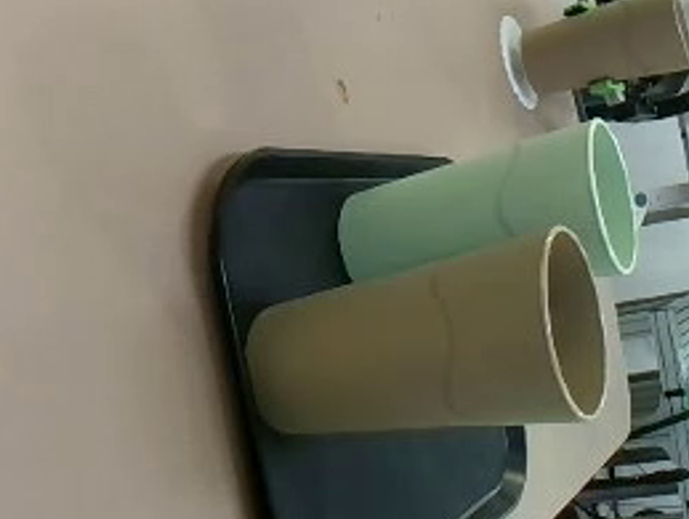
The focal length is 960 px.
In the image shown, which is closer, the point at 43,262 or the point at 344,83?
the point at 43,262

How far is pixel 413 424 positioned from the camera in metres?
0.433

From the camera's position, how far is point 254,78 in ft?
1.702

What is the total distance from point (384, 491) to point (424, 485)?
0.054 m

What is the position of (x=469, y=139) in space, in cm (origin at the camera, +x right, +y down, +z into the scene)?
(10.2, -10.0, 79.2)

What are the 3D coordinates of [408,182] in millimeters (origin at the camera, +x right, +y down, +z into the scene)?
(36, -44, 545)

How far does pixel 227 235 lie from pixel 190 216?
2.0 cm

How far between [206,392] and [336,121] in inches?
8.72

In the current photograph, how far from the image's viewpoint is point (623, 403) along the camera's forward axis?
1.091m

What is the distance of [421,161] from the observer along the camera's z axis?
2.158 feet

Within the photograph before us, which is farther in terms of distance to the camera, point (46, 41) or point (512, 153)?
point (512, 153)

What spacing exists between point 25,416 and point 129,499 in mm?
62

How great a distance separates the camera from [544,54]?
3.014ft

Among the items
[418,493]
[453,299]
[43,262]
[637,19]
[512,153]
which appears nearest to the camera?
[43,262]

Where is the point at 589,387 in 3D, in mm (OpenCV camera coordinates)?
(112, 58, 430)

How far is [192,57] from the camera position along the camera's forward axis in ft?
1.552

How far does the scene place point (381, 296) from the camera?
42.6 cm

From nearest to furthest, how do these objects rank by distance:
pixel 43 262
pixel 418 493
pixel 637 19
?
pixel 43 262
pixel 418 493
pixel 637 19

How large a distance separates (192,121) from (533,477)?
18.58 inches

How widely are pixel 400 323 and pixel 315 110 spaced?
202 mm

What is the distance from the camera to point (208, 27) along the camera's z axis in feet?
1.608

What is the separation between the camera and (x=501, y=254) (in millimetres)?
405

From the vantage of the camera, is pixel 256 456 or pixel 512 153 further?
pixel 512 153
